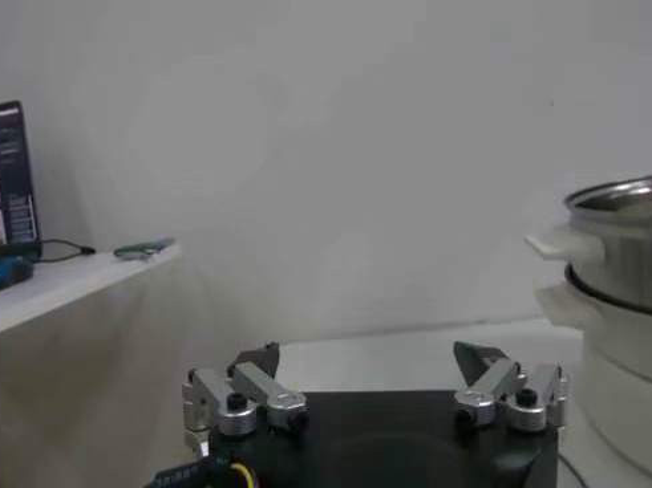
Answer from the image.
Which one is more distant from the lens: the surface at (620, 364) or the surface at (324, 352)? the surface at (324, 352)
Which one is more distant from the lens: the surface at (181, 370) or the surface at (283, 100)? the surface at (181, 370)
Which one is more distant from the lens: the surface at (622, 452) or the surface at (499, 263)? the surface at (499, 263)
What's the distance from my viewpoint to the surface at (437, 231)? 68.5cm
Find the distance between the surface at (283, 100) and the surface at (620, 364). 56.7cm
